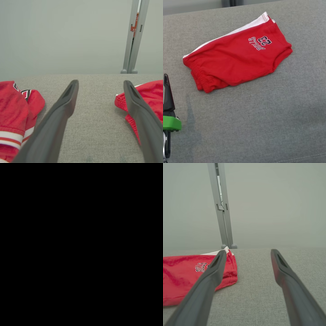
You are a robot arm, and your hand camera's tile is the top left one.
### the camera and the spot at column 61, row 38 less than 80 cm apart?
yep

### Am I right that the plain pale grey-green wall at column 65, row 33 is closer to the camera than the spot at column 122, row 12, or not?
nope

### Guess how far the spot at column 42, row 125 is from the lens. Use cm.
6.6 cm

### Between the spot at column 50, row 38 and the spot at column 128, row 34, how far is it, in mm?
413 mm

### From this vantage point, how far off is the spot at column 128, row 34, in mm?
556 mm

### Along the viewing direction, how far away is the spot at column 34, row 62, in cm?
69.7 cm

